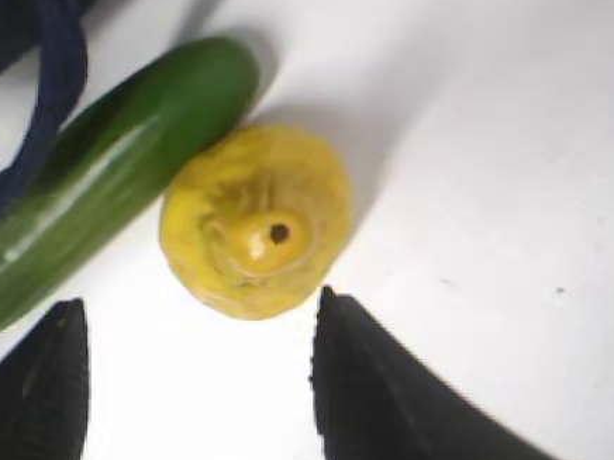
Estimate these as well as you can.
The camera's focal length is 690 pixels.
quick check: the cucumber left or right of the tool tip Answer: left
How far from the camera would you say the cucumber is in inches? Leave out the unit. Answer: 10.2
